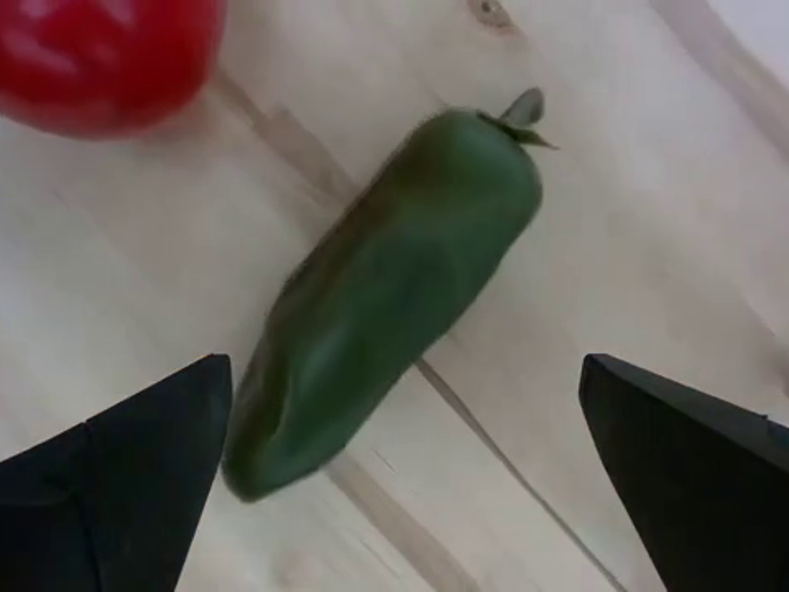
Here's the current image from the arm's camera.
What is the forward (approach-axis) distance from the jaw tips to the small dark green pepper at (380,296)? 2.1 cm
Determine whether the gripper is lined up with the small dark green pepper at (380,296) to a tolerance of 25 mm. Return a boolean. True
